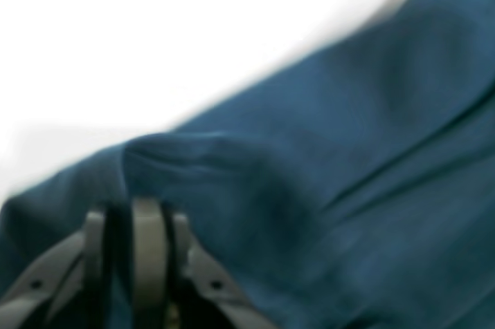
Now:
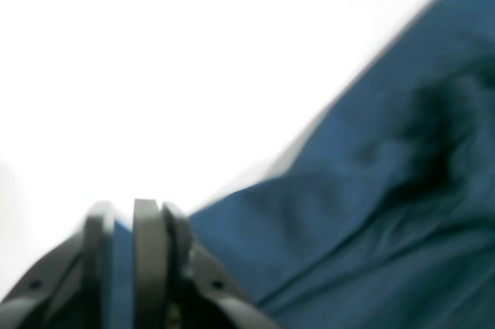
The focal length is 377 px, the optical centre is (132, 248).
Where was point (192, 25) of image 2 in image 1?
out of view
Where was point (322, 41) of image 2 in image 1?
out of view
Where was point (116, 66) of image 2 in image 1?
out of view
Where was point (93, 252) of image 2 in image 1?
on the gripper
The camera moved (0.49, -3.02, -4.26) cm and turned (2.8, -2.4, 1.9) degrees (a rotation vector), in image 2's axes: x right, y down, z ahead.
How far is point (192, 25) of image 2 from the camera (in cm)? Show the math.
In image 1: out of view, so can't triangulate
Depth ≈ 20.5 cm
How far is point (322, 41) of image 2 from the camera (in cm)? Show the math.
In image 1: out of view, so can't triangulate
Depth ≈ 20.0 cm
